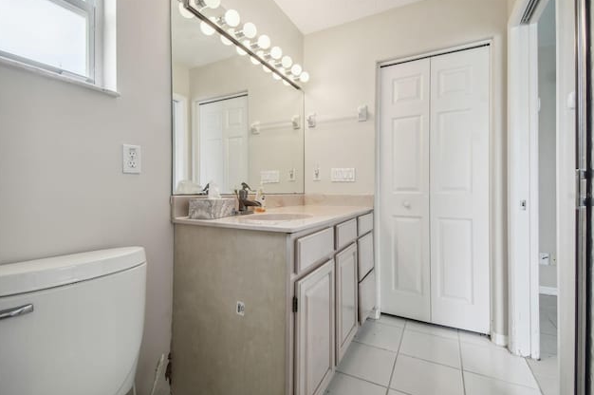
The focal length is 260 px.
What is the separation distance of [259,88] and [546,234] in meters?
2.86

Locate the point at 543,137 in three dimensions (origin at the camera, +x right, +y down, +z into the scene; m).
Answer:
(2.28, -0.56, 2.37)

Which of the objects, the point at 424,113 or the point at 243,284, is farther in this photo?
the point at 424,113

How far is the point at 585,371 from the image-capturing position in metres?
0.78

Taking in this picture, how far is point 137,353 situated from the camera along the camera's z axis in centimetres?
85

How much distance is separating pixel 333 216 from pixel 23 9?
1.36 m

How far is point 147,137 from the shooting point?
1.10 metres

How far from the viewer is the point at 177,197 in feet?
3.96

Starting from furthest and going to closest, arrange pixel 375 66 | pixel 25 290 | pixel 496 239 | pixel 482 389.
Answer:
pixel 375 66 → pixel 496 239 → pixel 482 389 → pixel 25 290

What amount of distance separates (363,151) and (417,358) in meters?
1.44

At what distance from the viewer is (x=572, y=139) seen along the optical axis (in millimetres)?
856

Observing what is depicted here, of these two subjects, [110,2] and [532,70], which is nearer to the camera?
[110,2]

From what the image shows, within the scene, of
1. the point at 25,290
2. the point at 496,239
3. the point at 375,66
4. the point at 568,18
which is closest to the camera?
the point at 25,290

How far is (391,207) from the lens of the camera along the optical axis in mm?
2042

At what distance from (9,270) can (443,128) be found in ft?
7.44

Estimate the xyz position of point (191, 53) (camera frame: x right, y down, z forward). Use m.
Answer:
(-0.54, -0.73, 1.30)

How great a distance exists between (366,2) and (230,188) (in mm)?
1701

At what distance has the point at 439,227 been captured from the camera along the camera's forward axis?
6.22 feet

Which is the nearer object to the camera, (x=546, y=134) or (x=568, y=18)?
(x=568, y=18)

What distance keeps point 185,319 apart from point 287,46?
2053 millimetres

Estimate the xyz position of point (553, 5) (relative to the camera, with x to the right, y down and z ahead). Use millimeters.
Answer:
(1722, -1288, 1705)

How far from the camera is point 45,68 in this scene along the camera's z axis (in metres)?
0.84

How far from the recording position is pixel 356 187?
6.83 ft
